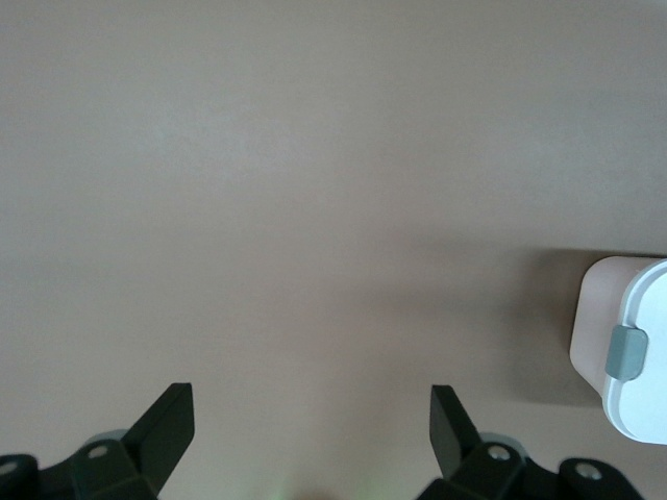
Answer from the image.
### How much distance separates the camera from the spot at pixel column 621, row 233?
approximately 23.9 inches

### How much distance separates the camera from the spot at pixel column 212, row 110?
approximately 23.3 inches

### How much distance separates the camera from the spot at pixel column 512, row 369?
approximately 25.6 inches

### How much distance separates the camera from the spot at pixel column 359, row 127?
approximately 23.2 inches

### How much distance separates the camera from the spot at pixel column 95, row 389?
approximately 26.6 inches

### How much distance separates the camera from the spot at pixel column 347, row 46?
approximately 22.5 inches

